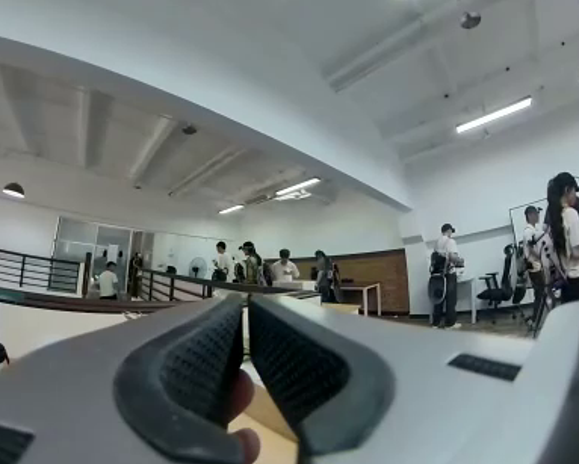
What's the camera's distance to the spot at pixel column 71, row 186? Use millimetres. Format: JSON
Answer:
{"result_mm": 3372}
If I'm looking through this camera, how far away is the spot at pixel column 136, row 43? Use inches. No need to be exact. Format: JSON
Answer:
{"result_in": 32}
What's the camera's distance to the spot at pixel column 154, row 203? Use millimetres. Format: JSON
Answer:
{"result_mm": 4649}
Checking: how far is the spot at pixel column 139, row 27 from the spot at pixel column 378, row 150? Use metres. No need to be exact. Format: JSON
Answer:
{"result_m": 3.37}
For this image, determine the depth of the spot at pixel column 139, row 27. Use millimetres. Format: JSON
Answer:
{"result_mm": 805}
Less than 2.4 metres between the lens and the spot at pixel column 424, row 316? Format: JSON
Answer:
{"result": false}
